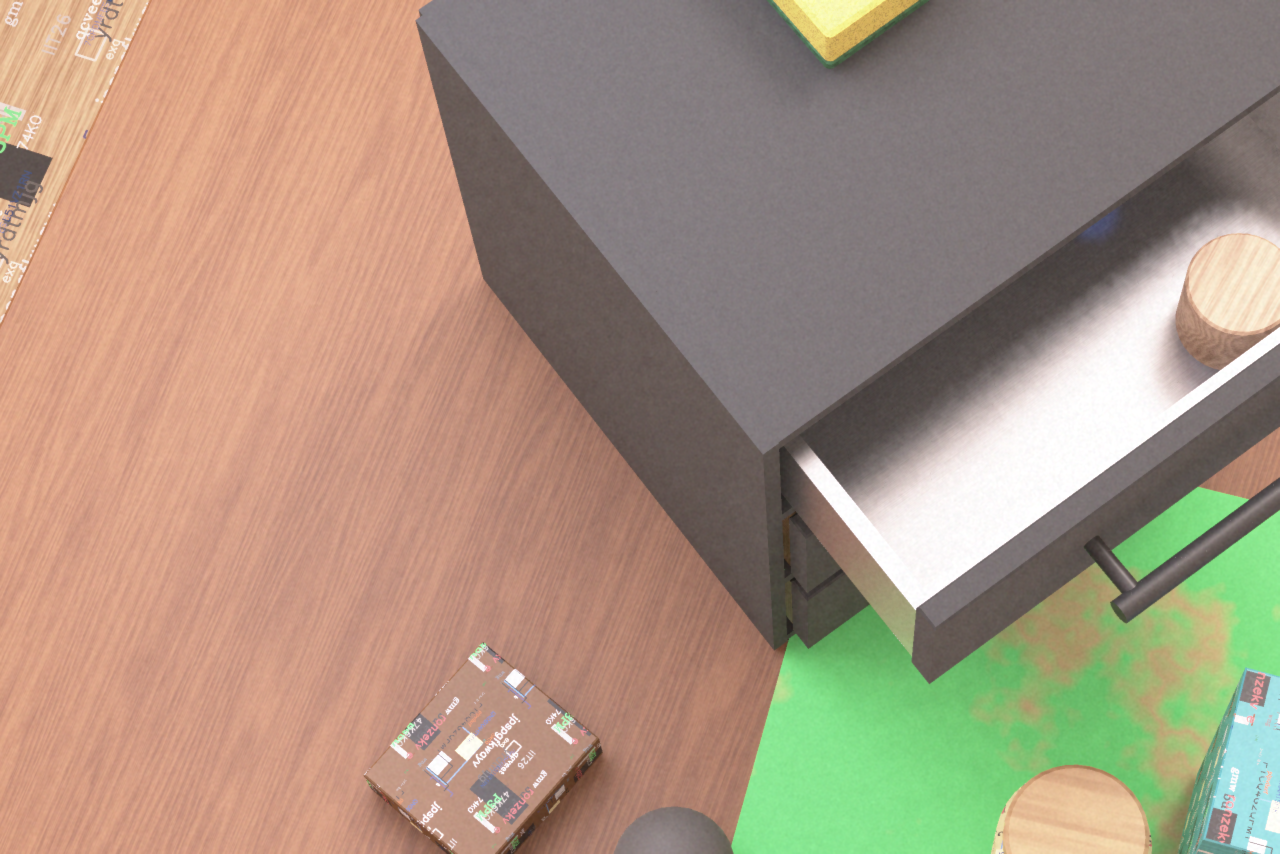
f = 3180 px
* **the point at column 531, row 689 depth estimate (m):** 1.49
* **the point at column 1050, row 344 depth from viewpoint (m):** 1.36
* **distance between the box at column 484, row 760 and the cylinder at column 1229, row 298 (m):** 0.41
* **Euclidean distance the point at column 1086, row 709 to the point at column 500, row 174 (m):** 0.38
